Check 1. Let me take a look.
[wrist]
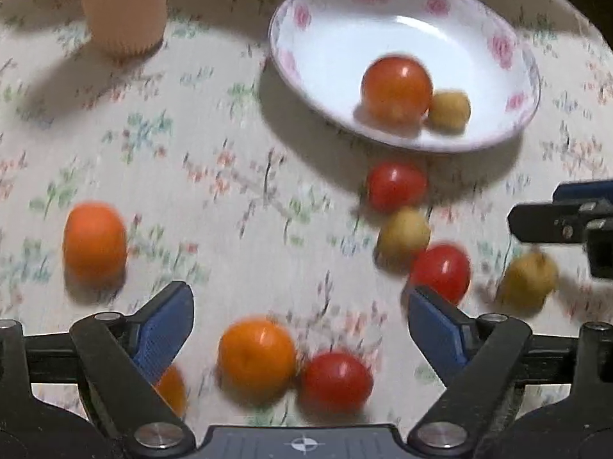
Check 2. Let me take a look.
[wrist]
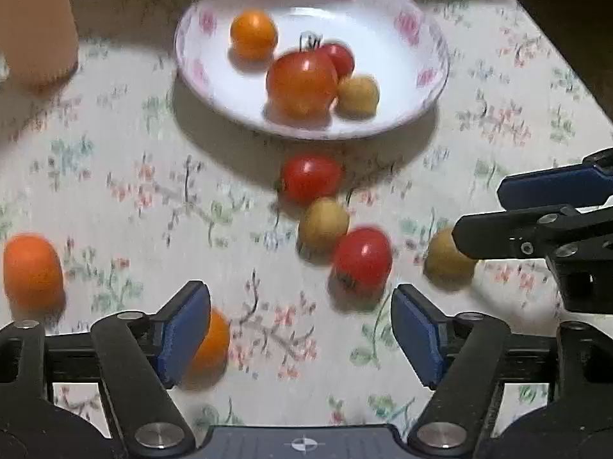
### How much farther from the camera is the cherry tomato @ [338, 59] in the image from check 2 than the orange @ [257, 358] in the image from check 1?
11.9 centimeters

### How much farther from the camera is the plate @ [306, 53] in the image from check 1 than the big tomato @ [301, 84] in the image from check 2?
4.2 centimeters

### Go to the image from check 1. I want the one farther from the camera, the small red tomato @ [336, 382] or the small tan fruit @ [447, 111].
the small tan fruit

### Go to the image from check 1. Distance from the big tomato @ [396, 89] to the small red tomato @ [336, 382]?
16.0 centimeters

